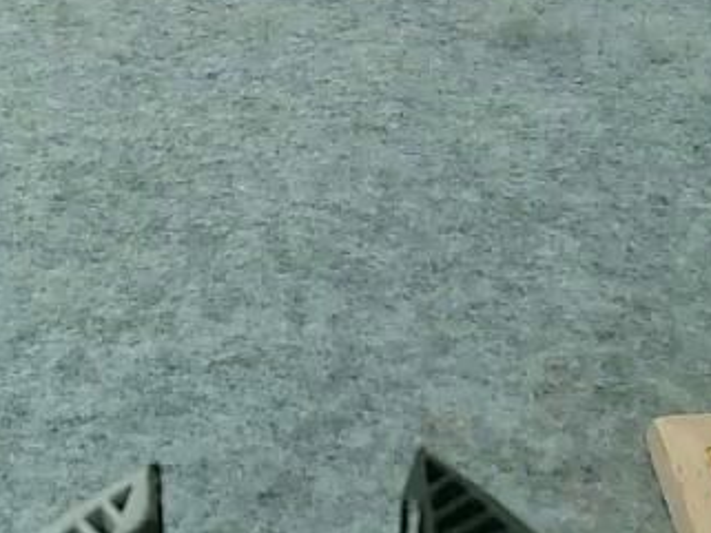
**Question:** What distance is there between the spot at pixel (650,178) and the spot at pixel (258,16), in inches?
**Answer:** 6 in

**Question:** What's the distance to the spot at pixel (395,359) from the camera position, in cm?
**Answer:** 26 cm

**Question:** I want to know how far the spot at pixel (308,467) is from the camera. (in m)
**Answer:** 0.24 m

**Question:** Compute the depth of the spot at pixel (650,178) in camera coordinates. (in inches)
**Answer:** 13 in

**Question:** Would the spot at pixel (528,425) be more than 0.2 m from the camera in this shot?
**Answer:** yep

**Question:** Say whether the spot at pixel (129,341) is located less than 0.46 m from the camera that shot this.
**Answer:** yep

